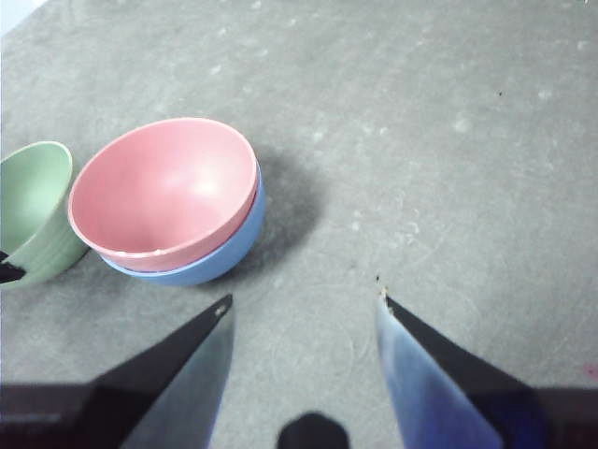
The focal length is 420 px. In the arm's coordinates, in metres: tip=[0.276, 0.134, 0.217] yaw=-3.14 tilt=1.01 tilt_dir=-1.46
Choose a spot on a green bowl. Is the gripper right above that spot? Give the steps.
Green bowl: pixel (33, 206)
Where the gripper would land: (349, 432)
Gap right in the picture ≈ -0.333 m
Gap up in the picture ≈ 0.228 m
Picture right, in the arm's axes = (cos(yaw), sin(yaw)) = (cos(-3.14), sin(-3.14)) = (-1.000, -0.002)
Picture up, in the arm's axes = (-sin(yaw), cos(yaw)) = (0.002, -1.000)
Move = gap right · picture right + gap up · picture up = -0.333 · (-1.000, -0.002) + 0.228 · (0.002, -1.000) = (0.333, -0.227) m
Target = tip + move = (0.276, 0.134) + (0.333, -0.227) = (0.609, -0.093) m
Length of the move = √(0.333² + (-0.227)²) = 0.403 m
Lined up (within 0.02 m)? 0.403 ≥ 0.02, so no
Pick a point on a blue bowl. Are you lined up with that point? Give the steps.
Blue bowl: pixel (234, 248)
Where the gripper would land: (349, 432)
Gap right in the picture ≈ -0.076 m
Gap up in the picture ≈ 0.115 m
Picture right, in the arm's axes = (cos(yaw), sin(yaw)) = (cos(-3.14), sin(-3.14)) = (-1.000, -0.002)
Picture up, in the arm's axes = (-sin(yaw), cos(yaw)) = (0.002, -1.000)
Move = gap right · picture right + gap up · picture up = -0.076 · (-1.000, -0.002) + 0.115 · (0.002, -1.000) = (0.076, -0.115) m
Target = tip + move = (0.276, 0.134) + (0.076, -0.115) = (0.352, 0.019) m
Length of the move = √(0.076² + (-0.115)²) = 0.138 m
Lined up (within 0.02 m)? 0.138 ≥ 0.02, so no
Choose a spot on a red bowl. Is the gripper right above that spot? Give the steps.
Red bowl: pixel (163, 191)
Where the gripper would land: (349, 432)
Gap right in the picture ≈ -0.165 m
Gap up in the picture ≈ 0.205 m
Picture right, in the arm's axes = (cos(yaw), sin(yaw)) = (cos(-3.14), sin(-3.14)) = (-1.000, -0.002)
Picture up, in the arm's axes = (-sin(yaw), cos(yaw)) = (0.002, -1.000)
Move = gap right · picture right + gap up · picture up = -0.165 · (-1.000, -0.002) + 0.205 · (0.002, -1.000) = (0.165, -0.205) m
Target = tip + move = (0.276, 0.134) + (0.165, -0.205) = (0.441, -0.071) m
Length of the move = √(0.165² + (-0.205)²) = 0.263 m
Lined up (within 0.02 m)? 0.263 ≥ 0.02, so no
